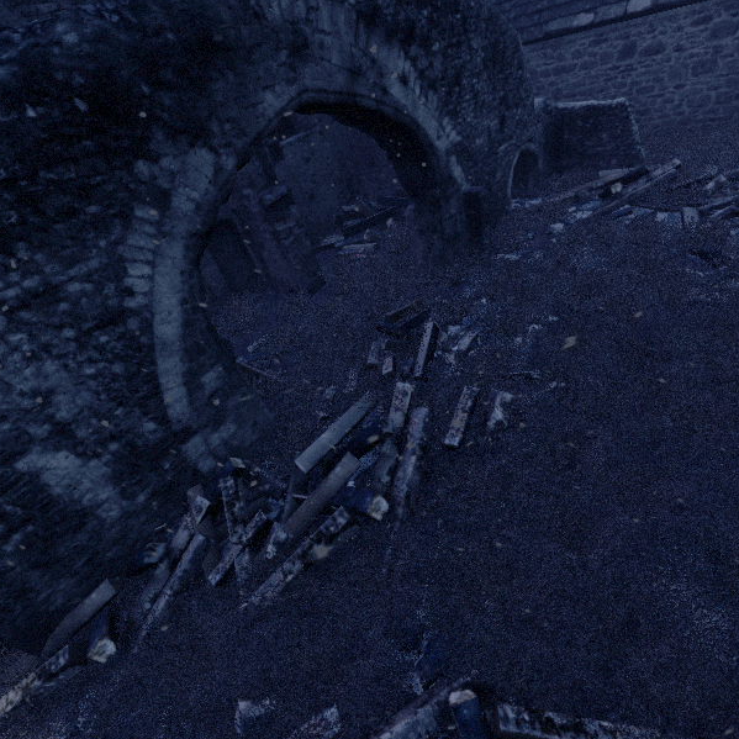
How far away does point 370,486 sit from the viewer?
466cm

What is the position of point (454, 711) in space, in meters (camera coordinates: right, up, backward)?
(0.57, -2.29, -2.68)

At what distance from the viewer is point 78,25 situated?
118 inches

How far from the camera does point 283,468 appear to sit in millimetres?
5045

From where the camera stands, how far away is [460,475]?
443cm

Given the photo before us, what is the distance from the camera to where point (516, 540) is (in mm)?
3585

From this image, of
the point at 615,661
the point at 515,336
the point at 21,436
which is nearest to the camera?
the point at 615,661

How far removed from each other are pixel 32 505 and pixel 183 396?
155 centimetres

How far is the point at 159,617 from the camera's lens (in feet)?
13.0

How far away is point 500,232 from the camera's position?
8.12m

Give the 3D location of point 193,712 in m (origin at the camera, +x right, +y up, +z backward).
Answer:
(-1.42, -2.76, -3.26)

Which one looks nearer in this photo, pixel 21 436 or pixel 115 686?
pixel 21 436

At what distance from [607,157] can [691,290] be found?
5.06 m

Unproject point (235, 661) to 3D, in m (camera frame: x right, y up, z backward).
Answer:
(-1.14, -2.48, -3.41)

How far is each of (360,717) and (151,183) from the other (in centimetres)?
471

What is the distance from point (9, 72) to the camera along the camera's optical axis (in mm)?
2785

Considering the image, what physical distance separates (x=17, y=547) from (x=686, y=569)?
570 cm

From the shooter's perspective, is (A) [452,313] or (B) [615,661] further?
(A) [452,313]

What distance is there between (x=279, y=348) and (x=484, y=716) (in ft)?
19.0

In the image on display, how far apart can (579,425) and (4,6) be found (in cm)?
920

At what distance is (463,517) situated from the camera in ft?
13.2

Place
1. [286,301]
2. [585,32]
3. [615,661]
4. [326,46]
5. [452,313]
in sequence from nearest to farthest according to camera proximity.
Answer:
[615,661]
[326,46]
[452,313]
[286,301]
[585,32]

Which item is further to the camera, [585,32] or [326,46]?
[585,32]
